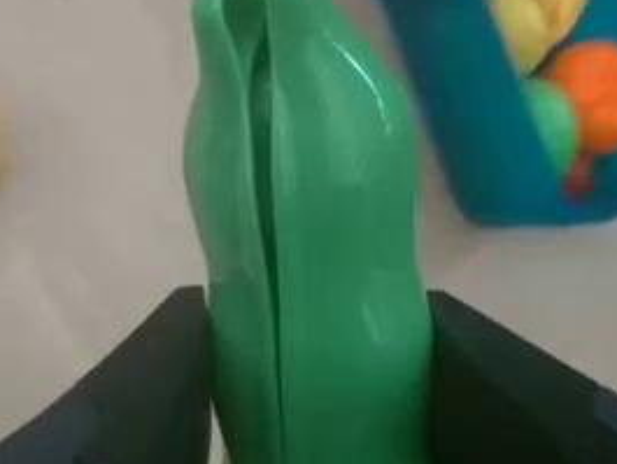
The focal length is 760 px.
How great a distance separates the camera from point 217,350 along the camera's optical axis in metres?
0.090

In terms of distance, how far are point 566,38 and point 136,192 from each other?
23.8 cm

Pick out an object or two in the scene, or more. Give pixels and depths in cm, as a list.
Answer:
- long green vegetable [301,225]: 8.4 cm

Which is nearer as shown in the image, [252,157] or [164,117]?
[252,157]

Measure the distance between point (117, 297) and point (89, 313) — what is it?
1.2 centimetres

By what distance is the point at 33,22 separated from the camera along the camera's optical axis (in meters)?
0.276

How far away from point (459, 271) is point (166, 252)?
13.3 cm

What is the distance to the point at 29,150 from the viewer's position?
26.8cm

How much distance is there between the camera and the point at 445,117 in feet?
1.082

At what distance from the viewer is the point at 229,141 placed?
0.087 metres

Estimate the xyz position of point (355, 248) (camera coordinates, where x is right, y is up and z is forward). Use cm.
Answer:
(0.5, -0.2, 8.5)

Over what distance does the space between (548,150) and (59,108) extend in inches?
7.35

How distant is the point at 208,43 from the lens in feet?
0.288

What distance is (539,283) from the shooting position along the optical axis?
0.357 metres

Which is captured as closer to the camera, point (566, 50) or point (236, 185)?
point (236, 185)

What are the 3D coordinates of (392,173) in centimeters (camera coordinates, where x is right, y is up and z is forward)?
(0.9, 0.7, 8.6)

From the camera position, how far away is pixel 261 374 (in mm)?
87

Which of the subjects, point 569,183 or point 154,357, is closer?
point 154,357
